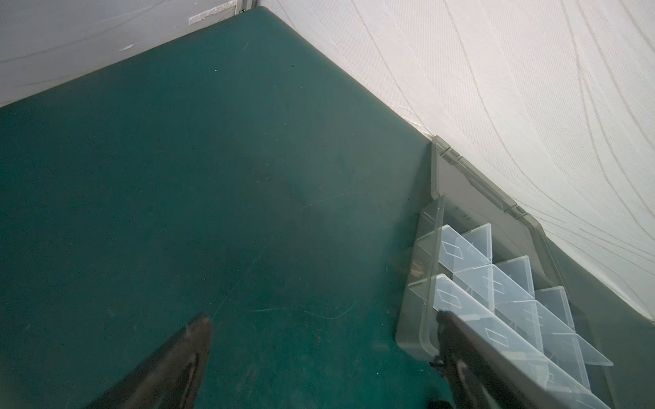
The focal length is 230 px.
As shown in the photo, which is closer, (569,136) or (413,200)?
(413,200)

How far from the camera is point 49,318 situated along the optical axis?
14.3 centimetres

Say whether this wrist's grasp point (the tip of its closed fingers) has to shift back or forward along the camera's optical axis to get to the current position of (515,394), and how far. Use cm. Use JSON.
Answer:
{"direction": "back", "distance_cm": 3.7}

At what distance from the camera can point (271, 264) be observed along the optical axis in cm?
21.8

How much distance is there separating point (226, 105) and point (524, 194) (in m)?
0.596

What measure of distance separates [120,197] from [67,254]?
0.049 meters

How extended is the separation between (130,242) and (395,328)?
0.255 meters

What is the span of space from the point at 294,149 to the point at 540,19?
38.1 centimetres

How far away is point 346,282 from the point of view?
0.244 m

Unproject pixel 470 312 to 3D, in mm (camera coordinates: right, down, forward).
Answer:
(160, 117, 249)

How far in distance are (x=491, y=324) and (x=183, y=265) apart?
12.15 inches

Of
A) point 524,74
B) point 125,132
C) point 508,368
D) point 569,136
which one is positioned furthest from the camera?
point 569,136

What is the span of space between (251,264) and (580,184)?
23.70 inches

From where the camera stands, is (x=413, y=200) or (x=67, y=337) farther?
(x=413, y=200)

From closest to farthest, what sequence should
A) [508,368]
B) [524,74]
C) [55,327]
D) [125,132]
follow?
[508,368], [55,327], [125,132], [524,74]

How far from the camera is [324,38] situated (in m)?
0.443

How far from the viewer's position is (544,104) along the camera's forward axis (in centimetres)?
37.7

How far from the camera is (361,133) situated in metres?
0.380

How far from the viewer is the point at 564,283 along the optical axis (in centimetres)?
39.6

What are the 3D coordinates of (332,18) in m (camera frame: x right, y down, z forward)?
(0.017, -0.301, 0.417)

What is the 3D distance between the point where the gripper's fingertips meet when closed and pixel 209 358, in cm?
12.6

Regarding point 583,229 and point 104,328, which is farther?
point 583,229

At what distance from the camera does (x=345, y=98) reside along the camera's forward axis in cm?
40.6

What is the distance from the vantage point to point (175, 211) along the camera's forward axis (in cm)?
20.2

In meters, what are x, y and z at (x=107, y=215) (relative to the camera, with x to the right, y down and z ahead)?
(-0.168, 0.014, 0.179)

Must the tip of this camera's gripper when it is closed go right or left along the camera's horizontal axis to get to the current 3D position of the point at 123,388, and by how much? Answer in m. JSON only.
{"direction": "left", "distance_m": 0.051}

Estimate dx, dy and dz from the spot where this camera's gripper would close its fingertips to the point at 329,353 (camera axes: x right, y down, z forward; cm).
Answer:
(0.6, 8.0, 11.1)
